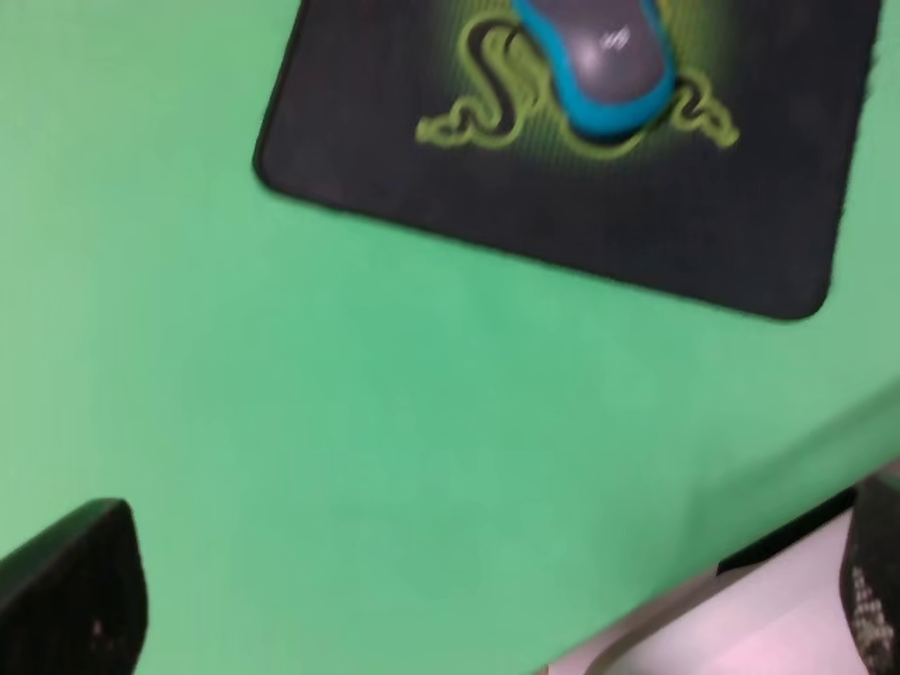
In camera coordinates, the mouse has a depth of thirty-eight centimetres.
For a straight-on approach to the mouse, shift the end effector seven centimetres to the right and five centimetres up.
